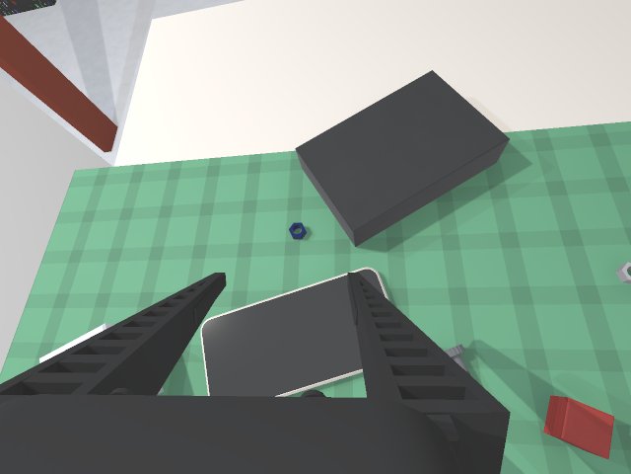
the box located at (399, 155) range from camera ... 257 mm
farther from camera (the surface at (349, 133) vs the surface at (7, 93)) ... the surface at (7, 93)
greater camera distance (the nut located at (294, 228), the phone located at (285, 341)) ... the nut
